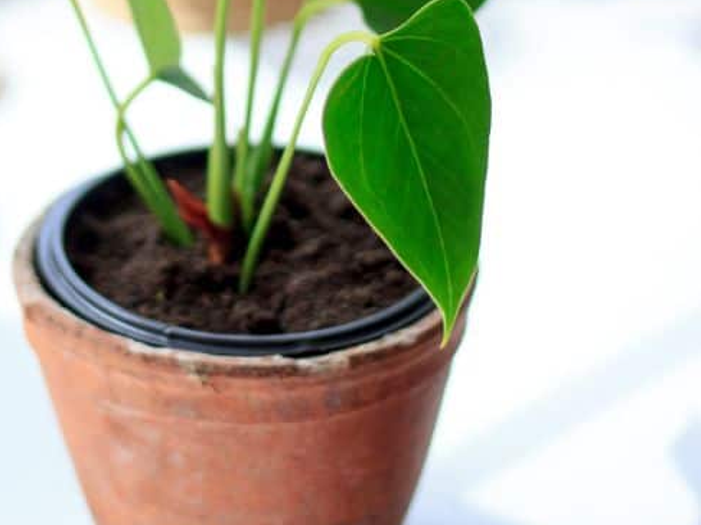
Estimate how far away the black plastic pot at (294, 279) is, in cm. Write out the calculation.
Endpoints: (40, 282), (383, 246)
Actual span ~ 10.1 cm
Apparent span = sqrt((383 - 40)**2 + (282 - 246)**2) = 345 px
Focal length ~ 3230 px
Distance = focal length * actual span / apparent span = 3230 * 10.1 / 345 = 94.6 cm
